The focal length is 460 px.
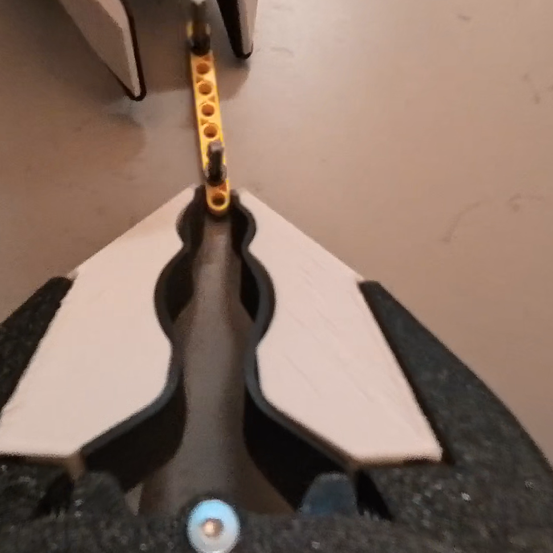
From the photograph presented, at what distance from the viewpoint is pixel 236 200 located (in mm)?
129

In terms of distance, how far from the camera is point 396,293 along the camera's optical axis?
15.6cm

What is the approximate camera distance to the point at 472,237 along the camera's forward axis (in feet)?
0.528

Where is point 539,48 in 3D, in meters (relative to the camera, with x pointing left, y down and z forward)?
(-0.094, -0.085, 0.173)

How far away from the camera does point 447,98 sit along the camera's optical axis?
167mm

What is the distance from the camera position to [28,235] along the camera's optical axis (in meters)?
0.146

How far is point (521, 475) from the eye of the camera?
0.069 metres

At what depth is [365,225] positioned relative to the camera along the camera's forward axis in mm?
158

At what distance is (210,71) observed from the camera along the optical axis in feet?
0.509

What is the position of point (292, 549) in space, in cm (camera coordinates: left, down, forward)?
(-0.1, 2.9, 5.4)

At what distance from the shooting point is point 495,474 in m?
0.068

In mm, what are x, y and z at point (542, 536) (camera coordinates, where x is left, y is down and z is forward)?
(-31, 30, 63)
